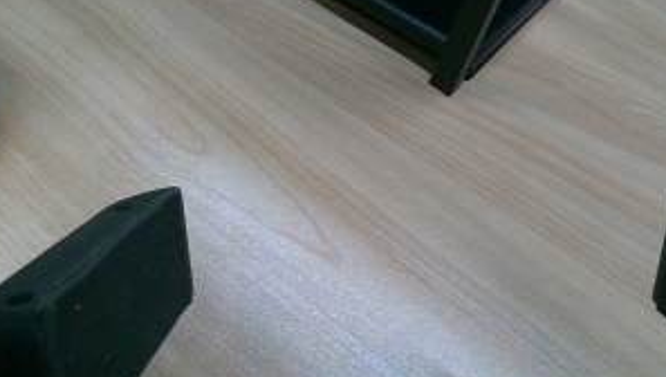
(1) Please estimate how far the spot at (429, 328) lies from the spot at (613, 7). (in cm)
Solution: 23.9
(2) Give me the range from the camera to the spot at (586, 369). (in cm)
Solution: 11.9
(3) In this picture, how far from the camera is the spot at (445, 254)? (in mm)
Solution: 133
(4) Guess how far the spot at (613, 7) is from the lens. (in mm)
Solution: 260
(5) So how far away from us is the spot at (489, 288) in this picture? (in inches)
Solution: 5.1
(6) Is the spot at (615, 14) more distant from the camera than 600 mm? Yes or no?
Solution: no
